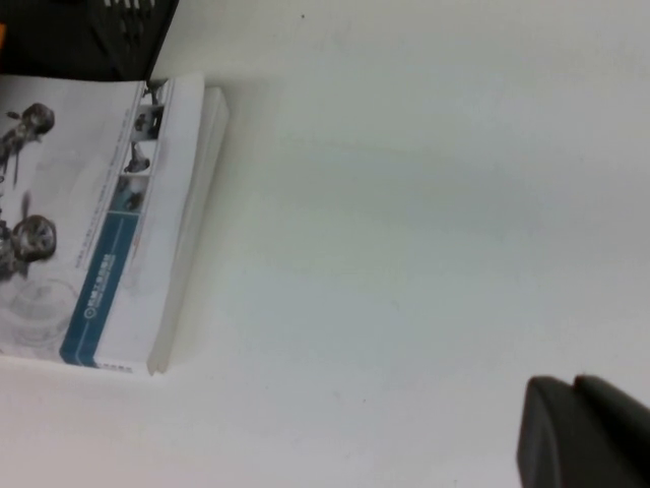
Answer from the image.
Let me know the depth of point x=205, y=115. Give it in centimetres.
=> 40.5 centimetres
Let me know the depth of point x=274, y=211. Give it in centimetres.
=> 41.3 centimetres
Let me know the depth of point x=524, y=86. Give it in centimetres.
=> 43.7 centimetres
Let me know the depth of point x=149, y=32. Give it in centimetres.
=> 45.8 centimetres
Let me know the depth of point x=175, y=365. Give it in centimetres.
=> 37.6 centimetres
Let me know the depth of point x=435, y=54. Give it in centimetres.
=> 45.4 centimetres
